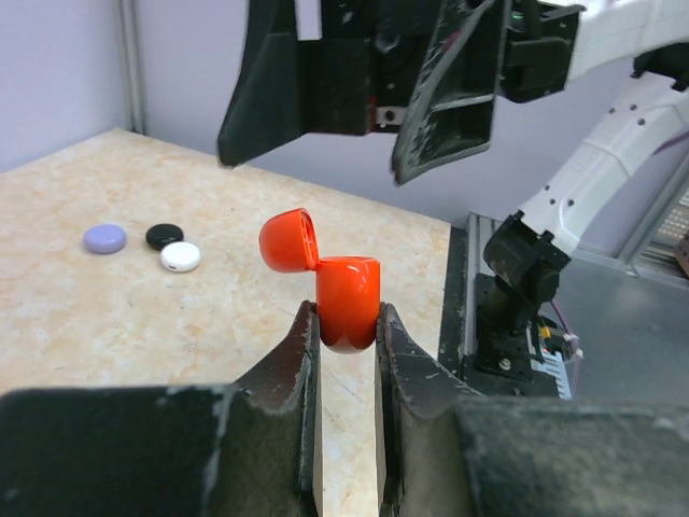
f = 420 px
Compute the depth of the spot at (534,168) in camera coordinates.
75 cm.
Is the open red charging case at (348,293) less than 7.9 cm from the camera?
Nope.
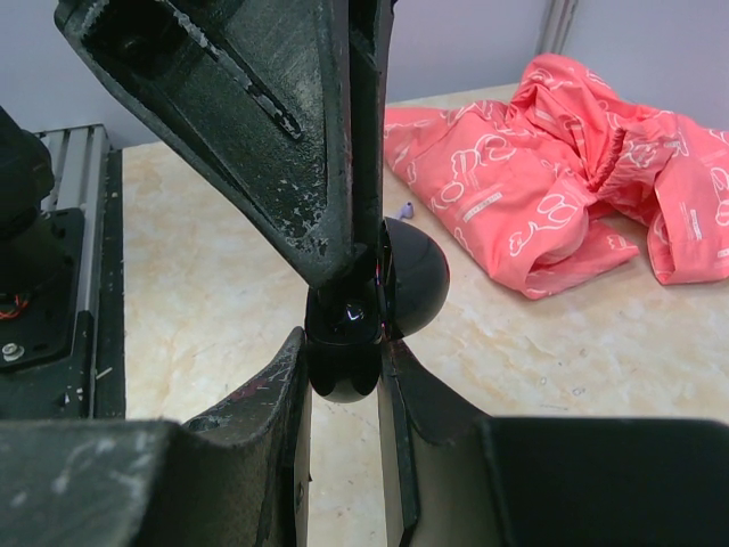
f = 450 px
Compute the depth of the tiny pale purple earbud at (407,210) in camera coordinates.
46 cm.
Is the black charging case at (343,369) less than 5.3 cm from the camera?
Nope.
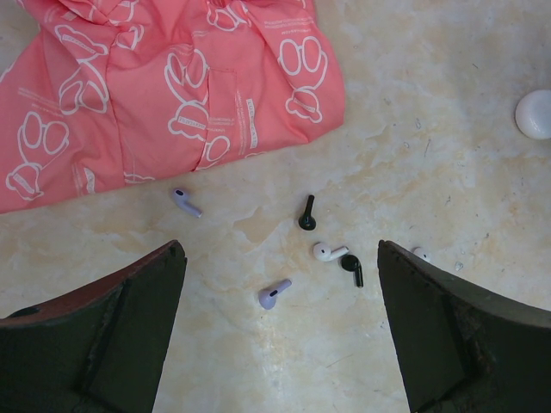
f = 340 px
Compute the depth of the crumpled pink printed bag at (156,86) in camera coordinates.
22 cm.
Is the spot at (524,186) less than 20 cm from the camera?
Nope.
